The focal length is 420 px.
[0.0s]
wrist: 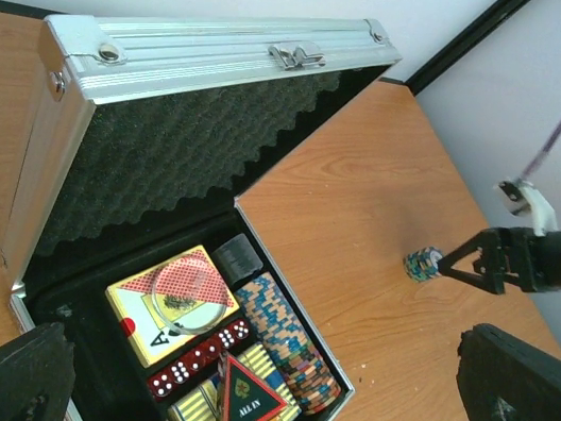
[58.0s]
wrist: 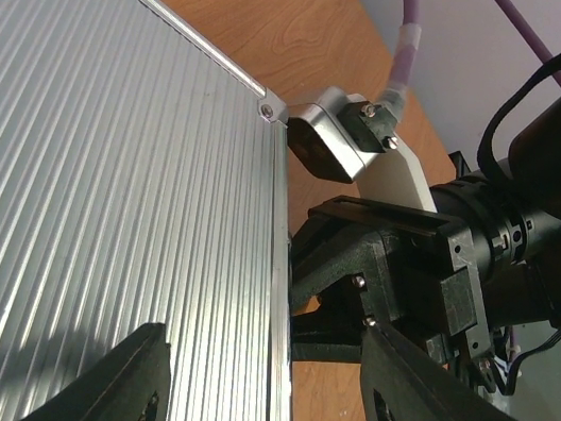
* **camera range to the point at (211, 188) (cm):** 13.9
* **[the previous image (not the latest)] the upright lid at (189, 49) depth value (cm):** 14.6
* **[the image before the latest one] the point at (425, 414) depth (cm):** 45.6
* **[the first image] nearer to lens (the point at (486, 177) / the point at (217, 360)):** point at (217, 360)
